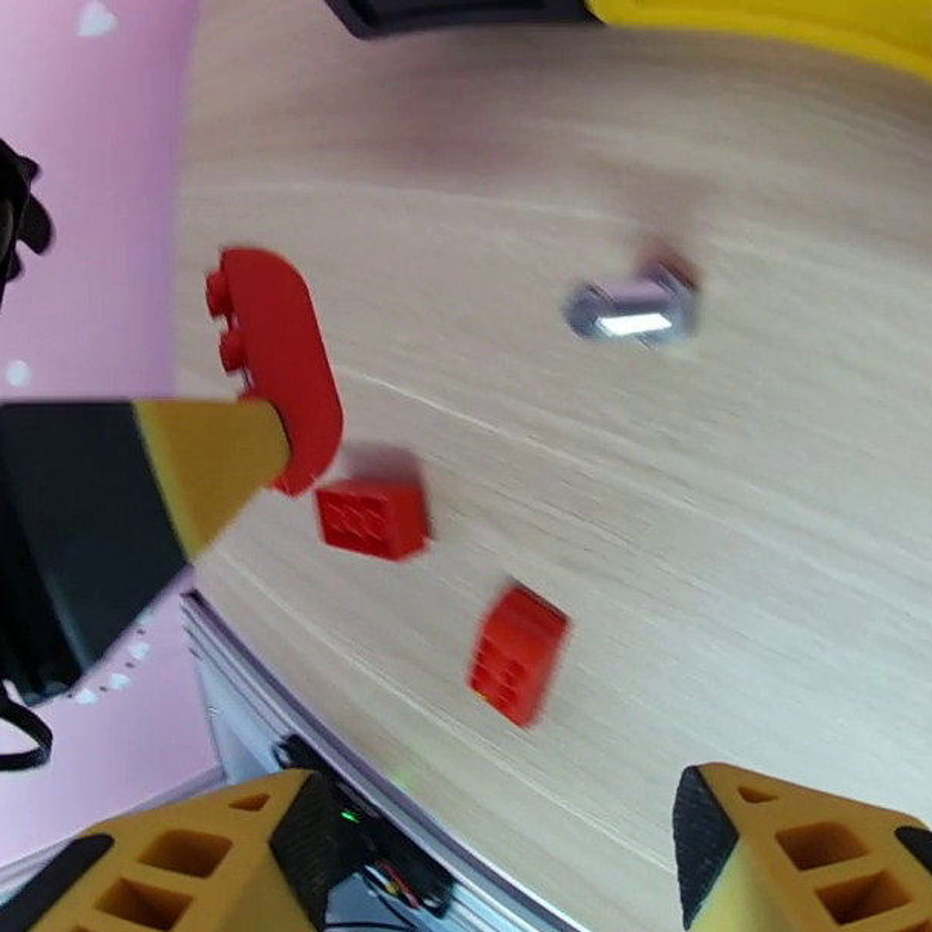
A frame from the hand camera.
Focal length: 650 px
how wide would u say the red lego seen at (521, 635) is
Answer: 3.3 cm
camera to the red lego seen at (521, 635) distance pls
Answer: 26.1 cm
